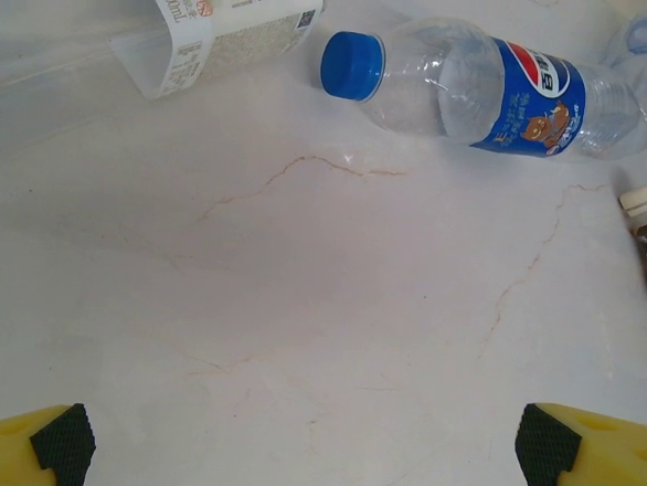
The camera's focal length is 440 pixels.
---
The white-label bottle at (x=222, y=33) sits 14.4 centimetres from the gripper's fingertips.
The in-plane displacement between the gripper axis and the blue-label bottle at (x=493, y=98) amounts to 10.4 centimetres right and 5.2 centimetres up.
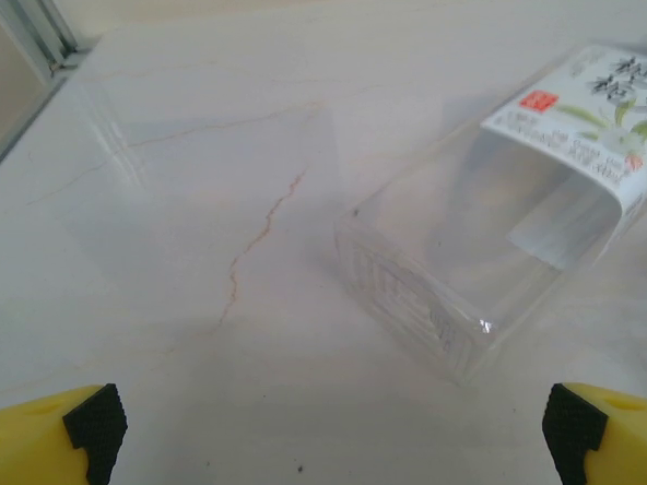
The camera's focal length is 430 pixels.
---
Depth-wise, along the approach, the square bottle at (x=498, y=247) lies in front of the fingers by 10.0 centimetres.
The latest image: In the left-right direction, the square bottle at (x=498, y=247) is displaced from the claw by 7.5 centimetres right.
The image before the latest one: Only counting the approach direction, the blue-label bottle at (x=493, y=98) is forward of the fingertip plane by 17.9 centimetres.
